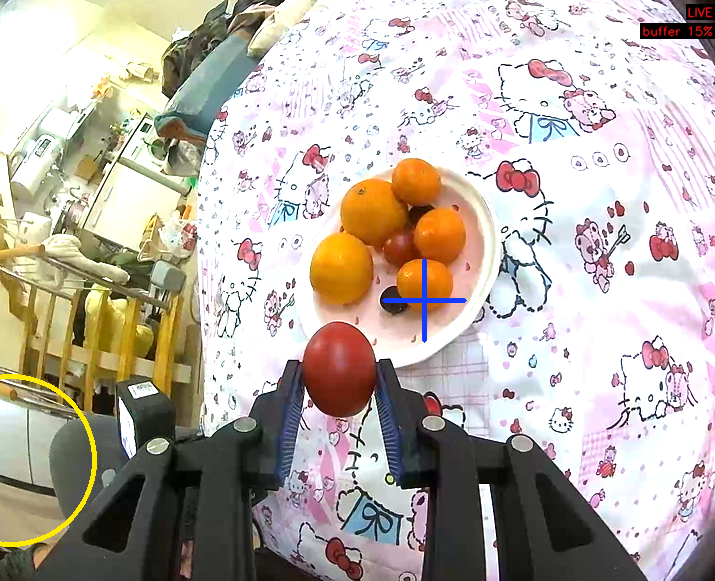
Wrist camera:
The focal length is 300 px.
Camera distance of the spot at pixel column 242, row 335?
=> Depth: 33.3 cm.
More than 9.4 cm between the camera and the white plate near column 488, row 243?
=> Yes
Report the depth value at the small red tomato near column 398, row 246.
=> Approximately 24.9 cm.
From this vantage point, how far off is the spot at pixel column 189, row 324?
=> 153.2 cm.
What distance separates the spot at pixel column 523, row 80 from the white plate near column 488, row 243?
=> 21.0 cm or so.
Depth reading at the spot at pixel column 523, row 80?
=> Estimated at 22.2 cm.
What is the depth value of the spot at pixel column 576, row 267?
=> I'd say 17.3 cm.
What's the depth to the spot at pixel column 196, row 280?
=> It's about 161.7 cm away.
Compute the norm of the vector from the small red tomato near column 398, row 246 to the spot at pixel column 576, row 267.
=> Roughly 14.8 cm in a straight line.
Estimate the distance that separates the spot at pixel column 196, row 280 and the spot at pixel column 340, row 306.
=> Around 164.1 cm.
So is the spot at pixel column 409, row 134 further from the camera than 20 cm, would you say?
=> Yes
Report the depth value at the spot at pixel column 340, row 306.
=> Somewhere near 28.5 cm.
